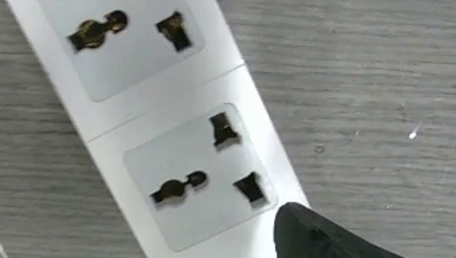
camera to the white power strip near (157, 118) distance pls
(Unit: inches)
6 inches.
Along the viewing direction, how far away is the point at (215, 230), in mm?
167 millimeters.
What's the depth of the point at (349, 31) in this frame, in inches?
8 inches.
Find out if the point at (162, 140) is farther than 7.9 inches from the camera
Nope.
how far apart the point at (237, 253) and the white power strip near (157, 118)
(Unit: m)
0.05 meters.
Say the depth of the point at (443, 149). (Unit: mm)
207 millimeters.
